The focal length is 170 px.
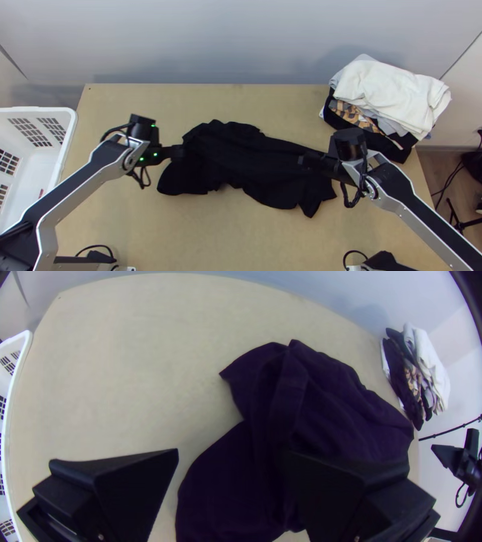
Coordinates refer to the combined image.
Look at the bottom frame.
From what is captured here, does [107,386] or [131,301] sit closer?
[107,386]

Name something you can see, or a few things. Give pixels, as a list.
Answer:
- dark cloth (331, 401)

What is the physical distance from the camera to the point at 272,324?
0.270 m

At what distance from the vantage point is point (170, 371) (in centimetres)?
20.3

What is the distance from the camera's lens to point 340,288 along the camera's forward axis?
14.60 inches

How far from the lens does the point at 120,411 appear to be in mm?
175

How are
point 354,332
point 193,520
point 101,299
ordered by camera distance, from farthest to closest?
point 354,332 > point 101,299 > point 193,520

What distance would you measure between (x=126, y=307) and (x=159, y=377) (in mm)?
159

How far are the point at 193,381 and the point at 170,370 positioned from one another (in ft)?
0.110

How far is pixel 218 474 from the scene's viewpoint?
16.1cm

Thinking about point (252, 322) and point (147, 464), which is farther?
point (252, 322)

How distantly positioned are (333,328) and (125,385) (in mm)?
436

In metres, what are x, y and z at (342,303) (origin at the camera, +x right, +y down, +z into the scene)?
(0.404, -0.380, 0.432)

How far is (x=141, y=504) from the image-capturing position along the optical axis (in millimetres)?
63

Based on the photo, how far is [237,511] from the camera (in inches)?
5.81

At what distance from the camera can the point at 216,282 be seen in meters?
0.273

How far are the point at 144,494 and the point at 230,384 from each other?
0.152m

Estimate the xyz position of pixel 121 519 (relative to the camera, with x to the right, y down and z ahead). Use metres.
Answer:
(-0.042, 0.043, 0.047)
